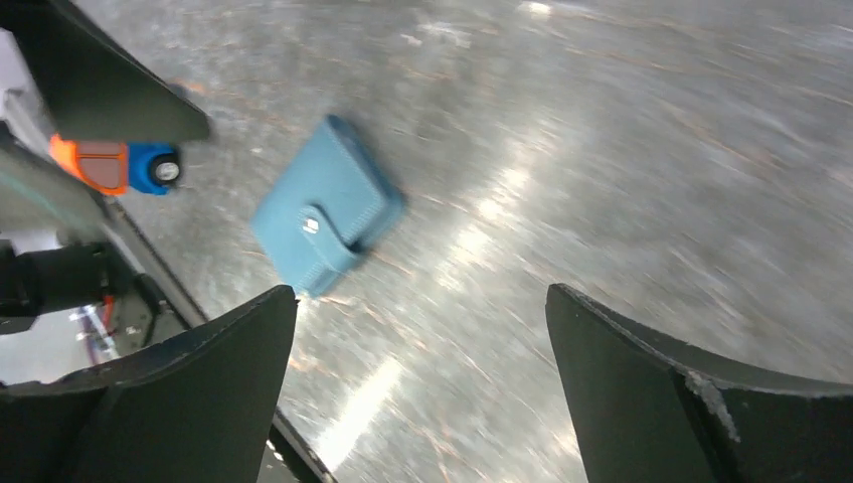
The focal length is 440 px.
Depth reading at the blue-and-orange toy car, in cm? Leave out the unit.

34.8

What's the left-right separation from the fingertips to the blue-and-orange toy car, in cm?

25.0 to the left

